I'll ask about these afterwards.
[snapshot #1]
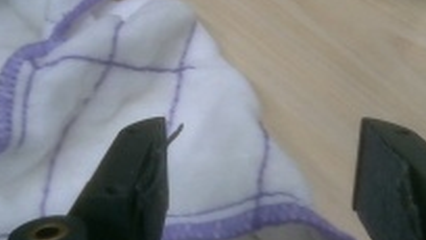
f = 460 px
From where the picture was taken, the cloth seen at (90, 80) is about 7.6 inches away.
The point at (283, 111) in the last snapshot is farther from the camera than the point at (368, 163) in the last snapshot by 4.0 inches.
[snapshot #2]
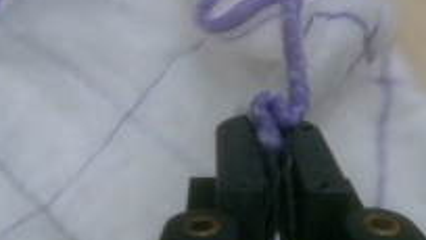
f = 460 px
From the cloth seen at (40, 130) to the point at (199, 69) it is 2.4 inches.
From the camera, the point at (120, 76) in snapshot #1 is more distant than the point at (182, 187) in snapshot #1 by 1.1 inches.
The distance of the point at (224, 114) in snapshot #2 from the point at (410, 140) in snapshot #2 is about 2.6 inches.
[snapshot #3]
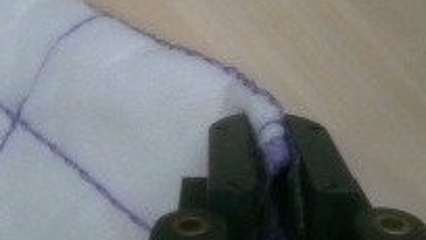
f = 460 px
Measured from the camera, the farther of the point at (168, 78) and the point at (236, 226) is the point at (168, 78).
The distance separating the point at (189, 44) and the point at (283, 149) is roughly 2.8 inches.
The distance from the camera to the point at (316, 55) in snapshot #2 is 5.7 inches.
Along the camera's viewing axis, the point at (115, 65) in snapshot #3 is 5.1 inches out.
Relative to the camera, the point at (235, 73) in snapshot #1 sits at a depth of 7.9 inches.
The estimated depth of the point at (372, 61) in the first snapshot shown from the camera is 8.2 inches.
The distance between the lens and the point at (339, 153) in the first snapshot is 7.4 inches.
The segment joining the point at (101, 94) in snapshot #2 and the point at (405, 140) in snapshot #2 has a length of 4.3 inches.
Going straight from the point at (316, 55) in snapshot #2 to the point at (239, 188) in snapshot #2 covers 3.1 inches.
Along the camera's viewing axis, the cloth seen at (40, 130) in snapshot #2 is 6.3 inches out.
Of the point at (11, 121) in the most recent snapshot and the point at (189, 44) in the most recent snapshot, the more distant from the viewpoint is the point at (189, 44) in the most recent snapshot.
